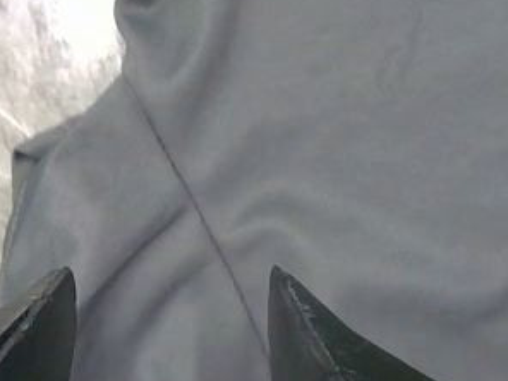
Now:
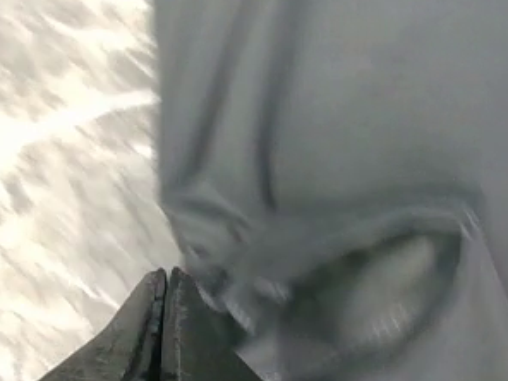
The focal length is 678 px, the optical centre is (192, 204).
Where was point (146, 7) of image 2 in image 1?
out of view
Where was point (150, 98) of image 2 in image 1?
out of view
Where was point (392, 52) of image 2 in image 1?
out of view
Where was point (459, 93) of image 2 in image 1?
out of view
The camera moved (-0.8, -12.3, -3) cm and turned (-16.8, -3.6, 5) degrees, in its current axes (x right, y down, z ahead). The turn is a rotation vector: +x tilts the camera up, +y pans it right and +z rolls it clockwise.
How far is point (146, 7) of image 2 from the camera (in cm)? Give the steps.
Same point in image 1: out of view, so can't triangulate
Depth: about 21.7 cm
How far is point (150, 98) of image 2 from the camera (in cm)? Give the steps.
Same point in image 1: out of view, so can't triangulate
Depth: about 22.8 cm
